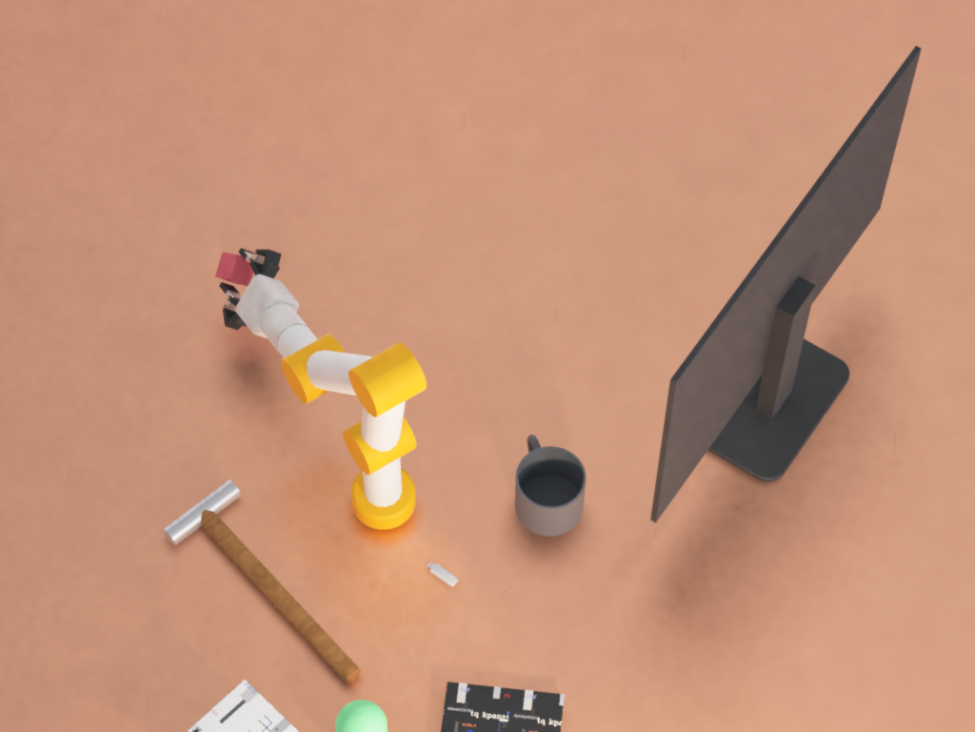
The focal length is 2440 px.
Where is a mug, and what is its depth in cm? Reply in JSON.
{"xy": [549, 489], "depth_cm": 324.7}
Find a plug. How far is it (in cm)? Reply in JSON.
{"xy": [443, 574], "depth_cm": 317.9}
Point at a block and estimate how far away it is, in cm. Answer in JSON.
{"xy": [234, 269], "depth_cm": 329.0}
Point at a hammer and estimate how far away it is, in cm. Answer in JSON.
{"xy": [258, 573], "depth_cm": 315.9}
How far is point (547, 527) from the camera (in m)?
3.195
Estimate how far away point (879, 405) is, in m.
3.318
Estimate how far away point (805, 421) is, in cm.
329.3
